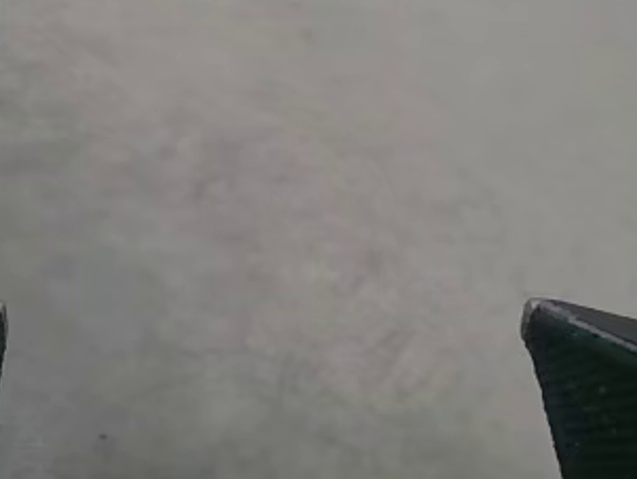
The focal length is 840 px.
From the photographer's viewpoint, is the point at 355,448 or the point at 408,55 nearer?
the point at 355,448

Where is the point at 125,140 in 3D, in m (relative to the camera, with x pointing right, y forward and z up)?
(-0.046, 0.195, 0.024)

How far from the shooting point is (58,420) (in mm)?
147

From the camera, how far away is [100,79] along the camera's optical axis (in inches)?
8.09

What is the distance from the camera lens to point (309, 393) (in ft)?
0.541

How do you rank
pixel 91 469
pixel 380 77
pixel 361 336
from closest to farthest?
pixel 91 469
pixel 361 336
pixel 380 77

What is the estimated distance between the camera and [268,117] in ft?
0.700

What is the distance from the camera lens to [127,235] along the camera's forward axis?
0.177 m

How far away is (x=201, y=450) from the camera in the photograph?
15.0 centimetres

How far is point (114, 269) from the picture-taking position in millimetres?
170

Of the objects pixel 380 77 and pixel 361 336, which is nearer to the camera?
pixel 361 336

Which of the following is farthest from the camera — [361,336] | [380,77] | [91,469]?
[380,77]

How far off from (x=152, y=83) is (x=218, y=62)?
0.069ft

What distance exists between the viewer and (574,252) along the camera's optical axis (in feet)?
0.691

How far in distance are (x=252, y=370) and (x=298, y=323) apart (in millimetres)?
16

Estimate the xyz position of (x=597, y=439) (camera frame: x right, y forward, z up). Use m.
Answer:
(0.028, 0.092, -0.020)

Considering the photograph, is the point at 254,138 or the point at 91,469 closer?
the point at 91,469

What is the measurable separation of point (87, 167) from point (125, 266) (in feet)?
0.097

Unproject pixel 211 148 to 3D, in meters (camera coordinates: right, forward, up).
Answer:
(-0.026, 0.200, 0.022)

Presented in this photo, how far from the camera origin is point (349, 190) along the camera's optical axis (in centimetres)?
20.3

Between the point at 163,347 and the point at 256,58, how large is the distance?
97mm

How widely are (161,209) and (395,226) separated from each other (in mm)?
54

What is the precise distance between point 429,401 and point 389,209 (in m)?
0.050
